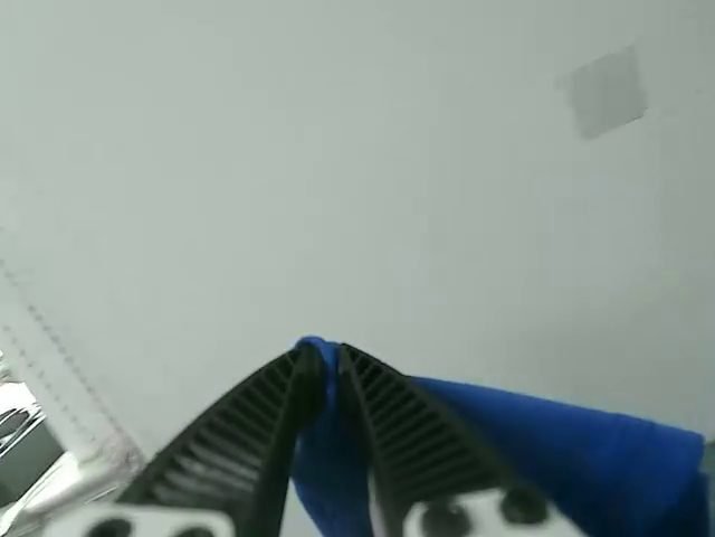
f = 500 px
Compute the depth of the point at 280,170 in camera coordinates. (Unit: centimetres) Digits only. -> 49.1
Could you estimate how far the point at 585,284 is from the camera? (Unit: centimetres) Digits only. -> 50.5
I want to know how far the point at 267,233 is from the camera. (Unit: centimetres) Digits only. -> 50.8
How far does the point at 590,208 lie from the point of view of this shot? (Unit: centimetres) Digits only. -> 48.5
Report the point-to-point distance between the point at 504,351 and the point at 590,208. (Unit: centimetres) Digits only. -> 16.6
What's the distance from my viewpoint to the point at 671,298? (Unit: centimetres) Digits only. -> 50.5
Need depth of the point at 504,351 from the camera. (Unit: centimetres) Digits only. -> 52.9
